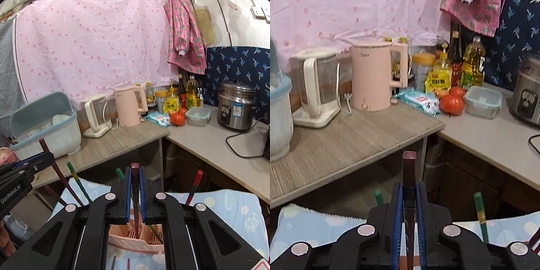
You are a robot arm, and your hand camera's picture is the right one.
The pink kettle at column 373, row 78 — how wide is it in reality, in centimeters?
18.8 centimeters
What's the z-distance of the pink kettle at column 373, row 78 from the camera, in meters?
0.702 meters
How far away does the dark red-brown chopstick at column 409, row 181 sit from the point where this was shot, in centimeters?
11.8 centimeters
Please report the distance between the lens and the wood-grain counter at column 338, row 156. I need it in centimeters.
52.6 centimeters
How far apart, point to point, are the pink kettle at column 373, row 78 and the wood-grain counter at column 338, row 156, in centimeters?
30.2 centimeters
